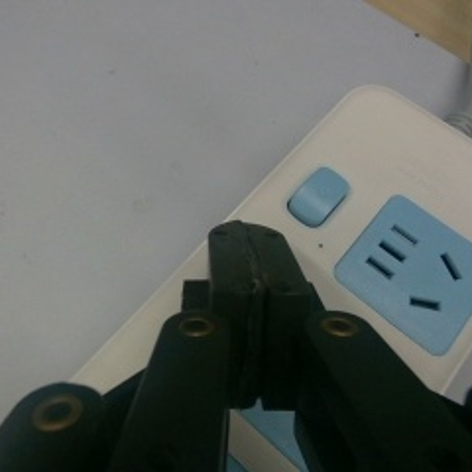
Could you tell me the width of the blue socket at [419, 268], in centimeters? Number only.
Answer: 3.3
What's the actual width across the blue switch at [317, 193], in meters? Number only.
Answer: 0.011
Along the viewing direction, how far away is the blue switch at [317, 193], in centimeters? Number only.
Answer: 12.0
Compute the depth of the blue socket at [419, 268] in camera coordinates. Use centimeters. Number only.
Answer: 11.3
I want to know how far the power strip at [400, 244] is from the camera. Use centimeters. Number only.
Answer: 11.5
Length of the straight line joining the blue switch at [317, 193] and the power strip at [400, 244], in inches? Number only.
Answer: 1.0
